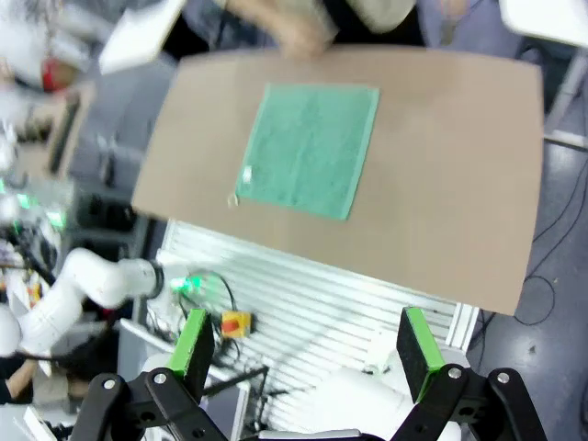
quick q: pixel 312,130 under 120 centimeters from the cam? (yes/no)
Yes.
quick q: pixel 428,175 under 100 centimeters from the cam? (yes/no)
Yes.
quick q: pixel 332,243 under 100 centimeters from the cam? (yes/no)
Yes.
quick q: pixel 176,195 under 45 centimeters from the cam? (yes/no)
No.
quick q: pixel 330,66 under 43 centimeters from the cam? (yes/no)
No.
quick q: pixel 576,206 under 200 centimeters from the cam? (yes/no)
Yes.
